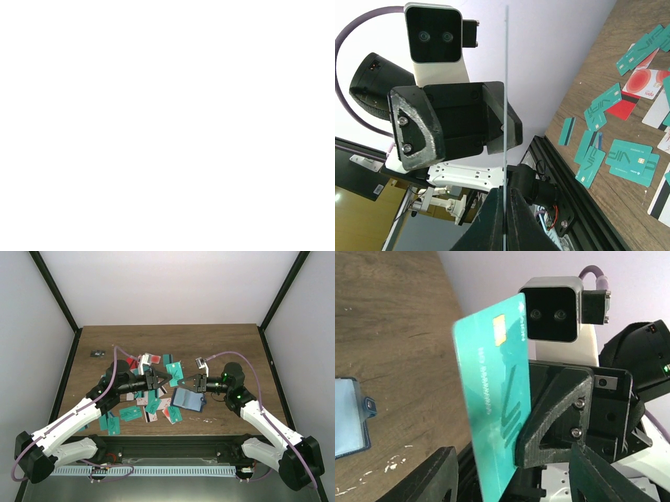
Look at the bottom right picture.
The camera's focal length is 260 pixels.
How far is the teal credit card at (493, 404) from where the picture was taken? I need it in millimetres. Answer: It's about 104mm away.
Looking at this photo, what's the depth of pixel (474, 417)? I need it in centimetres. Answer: It's about 9.2cm away.
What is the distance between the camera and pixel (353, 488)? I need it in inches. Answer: Its depth is about 13.1in.
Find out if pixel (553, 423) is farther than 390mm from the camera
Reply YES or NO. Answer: NO
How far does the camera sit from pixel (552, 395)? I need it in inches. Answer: About 6.1in.
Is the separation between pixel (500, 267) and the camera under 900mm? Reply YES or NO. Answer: YES
